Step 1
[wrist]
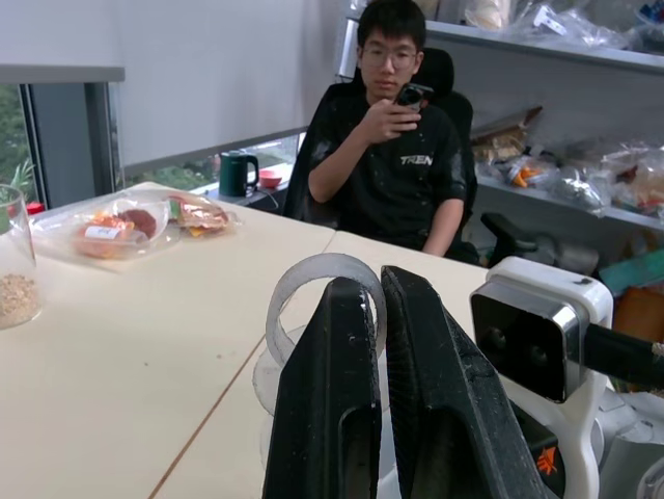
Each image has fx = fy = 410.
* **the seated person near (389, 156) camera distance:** 108.3 cm
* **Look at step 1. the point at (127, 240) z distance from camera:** 49.8 cm
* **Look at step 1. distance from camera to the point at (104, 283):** 47.1 cm
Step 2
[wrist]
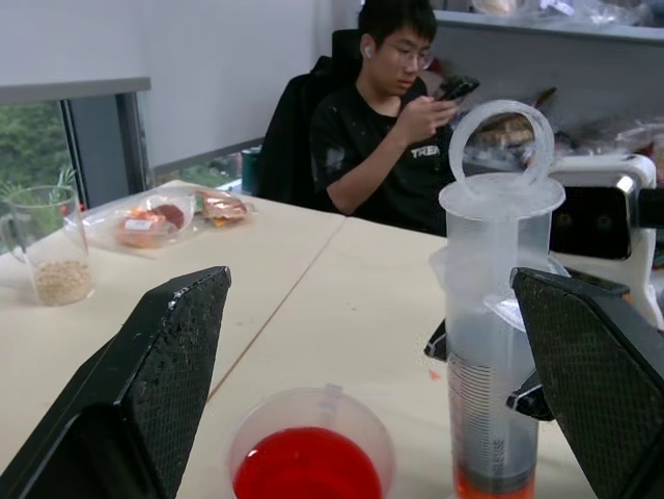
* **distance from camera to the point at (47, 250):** 44.2 cm
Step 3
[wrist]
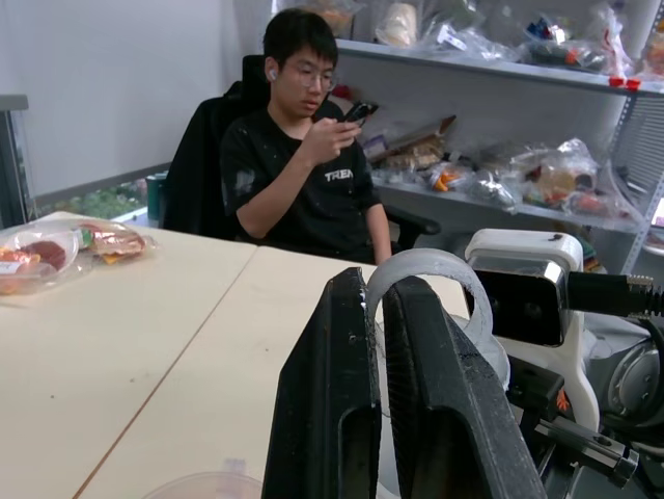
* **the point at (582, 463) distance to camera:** 15.2 cm
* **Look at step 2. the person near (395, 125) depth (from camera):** 98.9 cm
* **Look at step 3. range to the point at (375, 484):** 6.2 cm
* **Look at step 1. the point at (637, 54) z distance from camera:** 117.4 cm
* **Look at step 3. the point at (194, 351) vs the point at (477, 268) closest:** the point at (477, 268)
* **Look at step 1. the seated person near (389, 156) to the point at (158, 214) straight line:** 67.5 cm
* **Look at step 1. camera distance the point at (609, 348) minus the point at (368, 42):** -83.3 cm
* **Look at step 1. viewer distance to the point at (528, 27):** 126.5 cm
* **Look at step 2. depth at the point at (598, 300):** 7.3 cm
